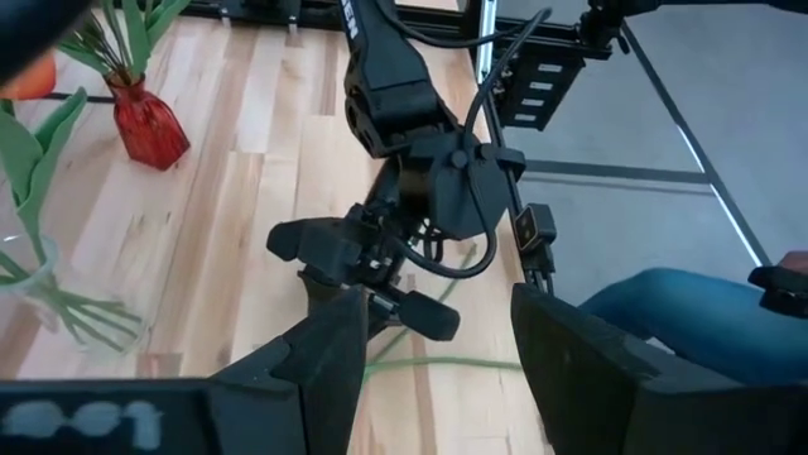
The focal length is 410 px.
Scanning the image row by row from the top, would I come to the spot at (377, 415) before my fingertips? no
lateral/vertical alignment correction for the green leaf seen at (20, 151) left 20.3cm; up 2.4cm
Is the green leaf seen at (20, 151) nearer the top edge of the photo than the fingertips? yes
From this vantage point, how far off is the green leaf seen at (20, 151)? 20.2cm
